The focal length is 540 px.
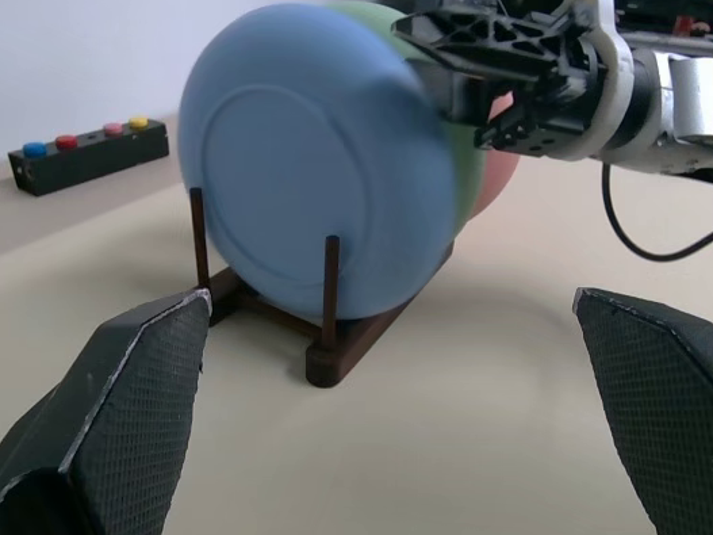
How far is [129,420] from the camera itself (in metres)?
0.067

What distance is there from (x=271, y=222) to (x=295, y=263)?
27mm

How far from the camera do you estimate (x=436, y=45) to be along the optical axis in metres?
0.220

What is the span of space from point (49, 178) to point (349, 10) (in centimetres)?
38.1

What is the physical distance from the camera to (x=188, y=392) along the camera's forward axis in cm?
8.9

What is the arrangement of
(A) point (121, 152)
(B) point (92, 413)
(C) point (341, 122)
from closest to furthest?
(B) point (92, 413)
(C) point (341, 122)
(A) point (121, 152)

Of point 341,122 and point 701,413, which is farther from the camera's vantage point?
point 341,122

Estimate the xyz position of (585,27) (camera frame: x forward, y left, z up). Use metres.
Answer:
(0.257, -0.110, 0.115)

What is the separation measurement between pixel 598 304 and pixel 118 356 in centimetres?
7.9

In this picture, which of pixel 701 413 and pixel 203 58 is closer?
pixel 701 413

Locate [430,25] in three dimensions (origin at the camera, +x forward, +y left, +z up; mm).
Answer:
(230, -32, 105)

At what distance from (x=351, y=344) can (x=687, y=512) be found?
24.5 cm

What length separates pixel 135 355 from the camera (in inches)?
2.75

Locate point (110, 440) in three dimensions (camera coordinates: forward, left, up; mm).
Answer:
(63, 29, -21)

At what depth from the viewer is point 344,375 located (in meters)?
0.309

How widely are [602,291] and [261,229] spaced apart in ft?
0.763

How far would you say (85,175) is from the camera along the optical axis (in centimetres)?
54.6

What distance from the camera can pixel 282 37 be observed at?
0.829 ft

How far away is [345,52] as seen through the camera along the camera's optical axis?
247 mm

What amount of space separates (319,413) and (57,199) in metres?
0.366

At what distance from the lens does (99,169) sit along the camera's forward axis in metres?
0.560

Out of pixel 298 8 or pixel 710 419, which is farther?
pixel 298 8

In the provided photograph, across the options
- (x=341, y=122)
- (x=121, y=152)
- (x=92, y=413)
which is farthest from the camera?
(x=121, y=152)
